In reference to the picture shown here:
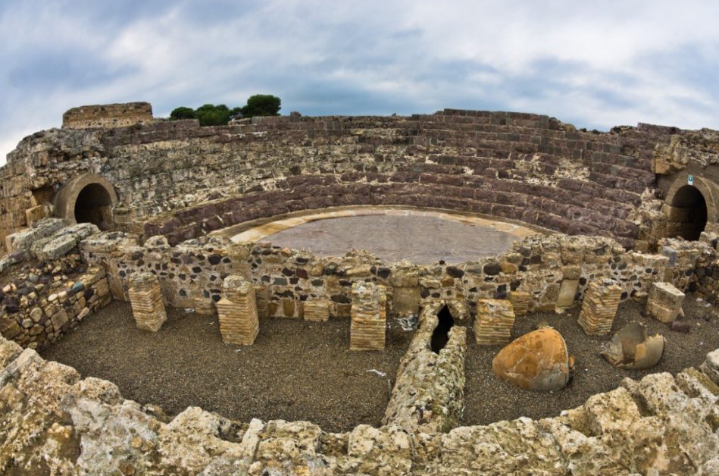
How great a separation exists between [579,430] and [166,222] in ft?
39.5

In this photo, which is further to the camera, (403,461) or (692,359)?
(692,359)

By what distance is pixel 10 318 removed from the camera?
7.67 metres

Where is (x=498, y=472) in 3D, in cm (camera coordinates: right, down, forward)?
(118, 199, 390)

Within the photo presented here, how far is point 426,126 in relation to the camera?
1836cm

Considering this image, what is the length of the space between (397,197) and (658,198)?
802 centimetres

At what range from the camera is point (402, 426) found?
4.83 meters

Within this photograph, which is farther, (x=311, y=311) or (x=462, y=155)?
(x=462, y=155)

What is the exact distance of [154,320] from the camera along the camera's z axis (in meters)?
8.20

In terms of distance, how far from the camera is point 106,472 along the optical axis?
3.86 metres

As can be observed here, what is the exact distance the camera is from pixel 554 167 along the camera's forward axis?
1580 centimetres

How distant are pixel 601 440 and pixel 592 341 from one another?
4038 mm

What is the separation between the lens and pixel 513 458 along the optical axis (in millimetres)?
4022

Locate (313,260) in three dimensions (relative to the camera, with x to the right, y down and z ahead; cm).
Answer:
(-80, 39, 811)

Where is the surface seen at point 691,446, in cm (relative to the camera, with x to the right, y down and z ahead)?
(271, 170, 373)

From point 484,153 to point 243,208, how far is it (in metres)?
8.82

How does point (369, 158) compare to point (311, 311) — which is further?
point (369, 158)

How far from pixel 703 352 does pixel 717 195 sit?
18.2 ft

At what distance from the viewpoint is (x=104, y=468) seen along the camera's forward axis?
3888 mm

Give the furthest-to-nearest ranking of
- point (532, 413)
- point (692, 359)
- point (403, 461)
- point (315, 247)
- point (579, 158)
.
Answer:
point (579, 158) > point (315, 247) > point (692, 359) > point (532, 413) > point (403, 461)

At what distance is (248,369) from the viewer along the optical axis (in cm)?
717

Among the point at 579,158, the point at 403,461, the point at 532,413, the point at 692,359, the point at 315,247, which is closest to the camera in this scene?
the point at 403,461

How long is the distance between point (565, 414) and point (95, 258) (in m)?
8.55
